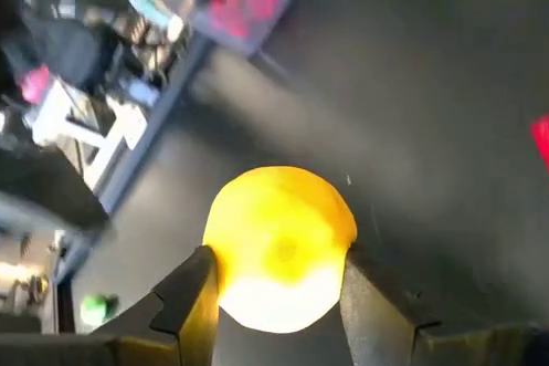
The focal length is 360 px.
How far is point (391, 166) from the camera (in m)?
0.23
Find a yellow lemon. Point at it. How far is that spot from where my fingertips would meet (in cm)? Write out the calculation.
Where the fingertips would meet: pixel (278, 264), depth ≈ 11.0 cm
Yellow lemon: pixel (281, 225), depth ≈ 9.6 cm
Forward = object depth - fingertip depth = 9.6 - 11.0 = -1.4 cm
Right of the fingertips ≈ -0.1 cm
Down from the fingertips ≈ -1.3 cm
Straight-line distance = √(forward² + right² + down²) = √((-1.4)² + (-0.1)² + (-1.3)²) = 1.9 cm
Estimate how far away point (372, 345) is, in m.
0.08
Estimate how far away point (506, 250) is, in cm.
17.2
